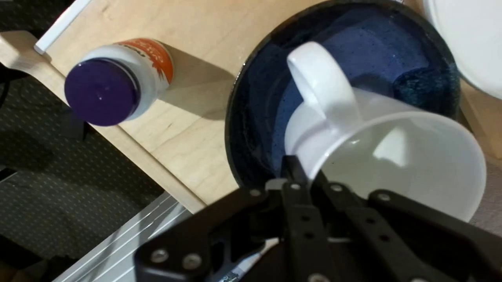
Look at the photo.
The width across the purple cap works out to 4.0 cm.
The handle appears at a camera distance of 14.7 cm.
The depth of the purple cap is 16.6 cm.
